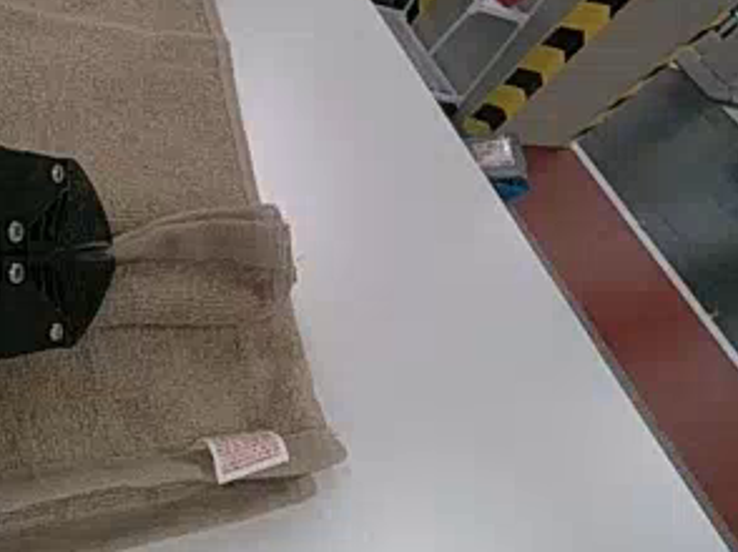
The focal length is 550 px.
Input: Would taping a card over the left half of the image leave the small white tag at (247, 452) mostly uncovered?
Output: No
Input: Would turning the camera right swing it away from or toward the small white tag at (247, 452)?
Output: Away from
